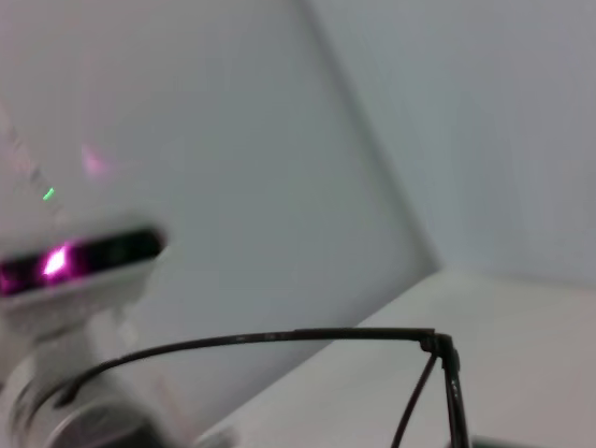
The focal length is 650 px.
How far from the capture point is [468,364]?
630 mm

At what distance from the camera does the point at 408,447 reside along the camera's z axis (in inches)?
21.73

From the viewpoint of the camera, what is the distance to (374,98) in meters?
0.789

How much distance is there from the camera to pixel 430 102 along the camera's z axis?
0.698 metres

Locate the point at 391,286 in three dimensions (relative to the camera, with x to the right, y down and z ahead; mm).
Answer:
(122, 81, 851)

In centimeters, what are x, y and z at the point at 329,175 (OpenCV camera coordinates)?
(3.9, -6.1, 81.2)

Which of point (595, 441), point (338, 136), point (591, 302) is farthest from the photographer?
point (338, 136)

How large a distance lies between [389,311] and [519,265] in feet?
0.617

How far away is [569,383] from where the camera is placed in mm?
531

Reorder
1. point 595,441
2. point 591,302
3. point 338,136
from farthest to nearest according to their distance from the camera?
1. point 338,136
2. point 591,302
3. point 595,441

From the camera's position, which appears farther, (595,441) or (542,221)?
(542,221)

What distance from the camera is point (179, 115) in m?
0.728

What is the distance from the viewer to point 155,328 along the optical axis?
71.5 centimetres

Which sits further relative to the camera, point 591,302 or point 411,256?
point 411,256

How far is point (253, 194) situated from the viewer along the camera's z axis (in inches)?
30.21

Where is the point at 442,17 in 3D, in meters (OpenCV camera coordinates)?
(0.137, -0.195, 0.616)

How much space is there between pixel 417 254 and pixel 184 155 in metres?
0.341

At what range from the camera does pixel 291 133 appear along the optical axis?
789 millimetres

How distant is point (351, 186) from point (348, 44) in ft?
0.573

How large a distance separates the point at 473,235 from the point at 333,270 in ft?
0.571

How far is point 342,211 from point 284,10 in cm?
25.5

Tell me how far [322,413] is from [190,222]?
252mm
